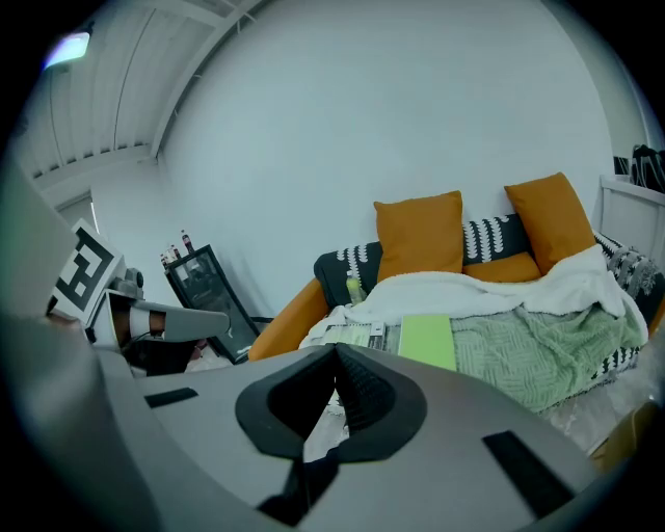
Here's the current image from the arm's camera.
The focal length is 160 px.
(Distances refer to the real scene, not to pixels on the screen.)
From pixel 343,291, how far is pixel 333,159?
72.7 cm

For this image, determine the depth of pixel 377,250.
78.8 cm

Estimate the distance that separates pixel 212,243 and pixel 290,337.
155.6 cm

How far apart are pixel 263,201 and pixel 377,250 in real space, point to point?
84.2 cm

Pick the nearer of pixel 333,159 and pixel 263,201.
pixel 333,159

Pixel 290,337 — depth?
65.5 cm

